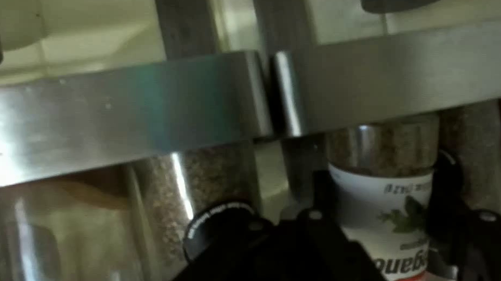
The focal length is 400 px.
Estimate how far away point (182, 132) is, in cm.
10.7
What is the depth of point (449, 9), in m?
0.213
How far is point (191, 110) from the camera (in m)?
0.107
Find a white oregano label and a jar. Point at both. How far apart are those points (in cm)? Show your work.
White oregano label: at (383, 203), depth ≈ 13.8 cm
Jar: at (380, 153), depth ≈ 13.5 cm
Gap in the image plane ≈ 1.7 cm
Depth gap = 13.8 - 13.5 = 0.3 cm
Distance = sqrt(gap in the image plane^2 + depth gap^2) = sqrt(1.7^2 + 0.3^2) = 1.7 cm
